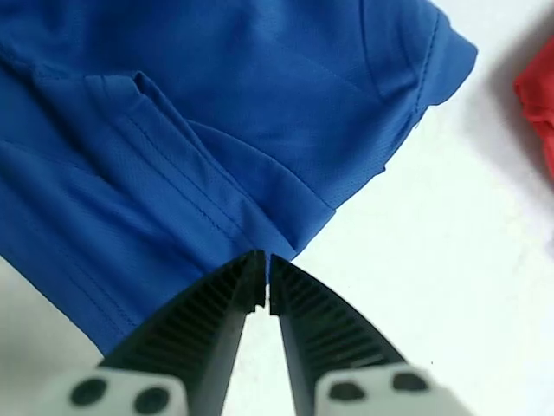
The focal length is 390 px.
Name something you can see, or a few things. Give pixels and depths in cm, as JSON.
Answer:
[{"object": "red shirt", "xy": [541, 105], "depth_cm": 16.6}]

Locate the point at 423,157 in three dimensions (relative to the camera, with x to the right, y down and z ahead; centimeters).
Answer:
(6.6, -2.5, 18.9)

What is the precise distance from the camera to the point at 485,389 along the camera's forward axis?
0.209 metres

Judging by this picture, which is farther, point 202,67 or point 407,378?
point 202,67

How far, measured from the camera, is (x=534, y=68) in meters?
0.172

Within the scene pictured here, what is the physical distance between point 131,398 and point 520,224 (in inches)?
7.72

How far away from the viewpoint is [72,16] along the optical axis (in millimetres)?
165

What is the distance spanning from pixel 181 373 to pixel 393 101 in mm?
137

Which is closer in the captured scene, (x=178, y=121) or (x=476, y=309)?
(x=178, y=121)

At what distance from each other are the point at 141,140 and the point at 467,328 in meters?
0.183

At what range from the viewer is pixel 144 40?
0.543 ft

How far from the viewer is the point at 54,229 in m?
0.169

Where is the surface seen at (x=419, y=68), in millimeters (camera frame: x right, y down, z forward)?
(55, -59, 164)

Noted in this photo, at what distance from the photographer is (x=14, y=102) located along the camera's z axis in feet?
0.543

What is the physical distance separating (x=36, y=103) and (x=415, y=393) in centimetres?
17.8

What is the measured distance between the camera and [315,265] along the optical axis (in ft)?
0.624

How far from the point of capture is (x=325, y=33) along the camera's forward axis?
0.168 metres

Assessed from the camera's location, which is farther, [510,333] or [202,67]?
[510,333]
